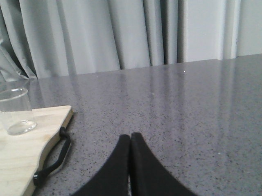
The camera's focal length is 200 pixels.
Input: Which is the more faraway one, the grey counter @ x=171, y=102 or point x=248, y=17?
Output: point x=248, y=17
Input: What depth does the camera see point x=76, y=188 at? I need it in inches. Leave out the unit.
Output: 8.7
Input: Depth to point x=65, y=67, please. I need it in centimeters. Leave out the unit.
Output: 71.9
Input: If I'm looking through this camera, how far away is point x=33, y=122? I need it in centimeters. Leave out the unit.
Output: 32.3
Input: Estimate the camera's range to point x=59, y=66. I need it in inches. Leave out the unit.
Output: 28.3
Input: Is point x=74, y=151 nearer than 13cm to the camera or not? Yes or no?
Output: No.
